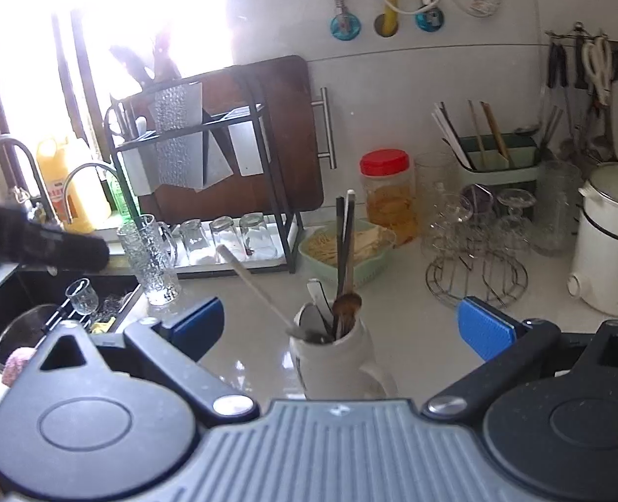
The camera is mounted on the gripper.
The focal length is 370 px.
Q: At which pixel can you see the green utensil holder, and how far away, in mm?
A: <494, 155>, 578 millimetres
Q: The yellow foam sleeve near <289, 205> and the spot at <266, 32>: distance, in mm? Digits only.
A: No yellow foam sleeve visible.
